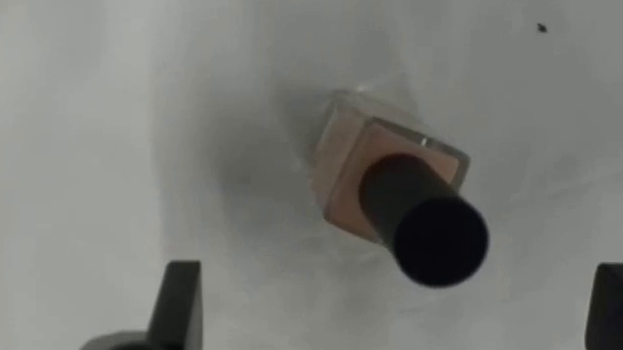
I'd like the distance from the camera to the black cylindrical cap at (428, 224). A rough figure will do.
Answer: ~13 centimeters
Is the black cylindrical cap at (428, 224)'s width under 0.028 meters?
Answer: Yes
